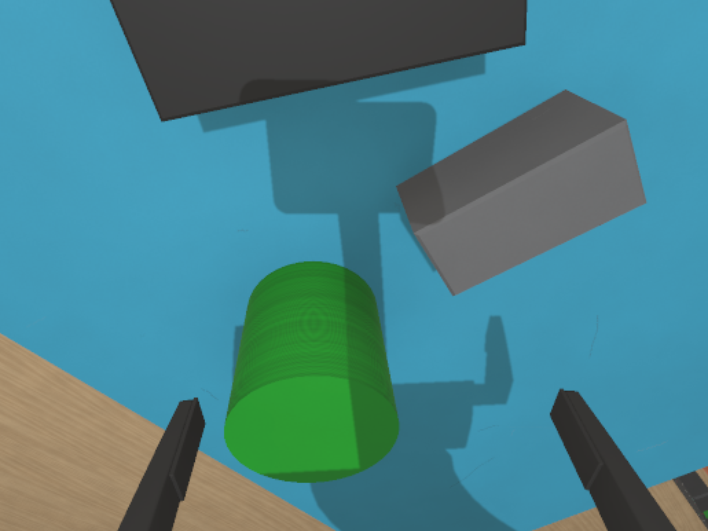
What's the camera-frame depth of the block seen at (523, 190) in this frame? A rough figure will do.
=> Its depth is about 12 centimetres.
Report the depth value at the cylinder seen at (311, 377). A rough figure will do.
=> Its depth is about 12 centimetres.
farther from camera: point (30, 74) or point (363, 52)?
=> Point (30, 74) is deeper.
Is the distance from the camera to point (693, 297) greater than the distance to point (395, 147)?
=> Yes.
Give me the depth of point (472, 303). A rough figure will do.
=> It's roughly 19 centimetres from the lens.
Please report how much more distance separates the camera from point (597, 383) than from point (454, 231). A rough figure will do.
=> 10 centimetres, approximately.
